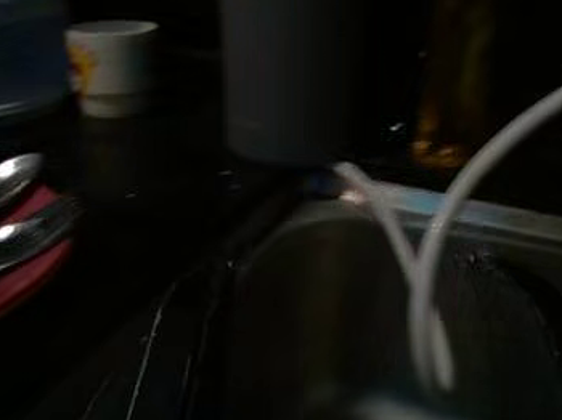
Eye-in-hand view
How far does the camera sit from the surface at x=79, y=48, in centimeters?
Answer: About 60.5 cm
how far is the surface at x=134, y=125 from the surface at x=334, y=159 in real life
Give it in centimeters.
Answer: About 20.3 cm
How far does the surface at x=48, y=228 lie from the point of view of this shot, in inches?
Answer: About 13.9 in
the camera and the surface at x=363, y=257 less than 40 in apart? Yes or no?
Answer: Yes
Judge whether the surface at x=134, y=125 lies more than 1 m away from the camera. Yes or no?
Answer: No
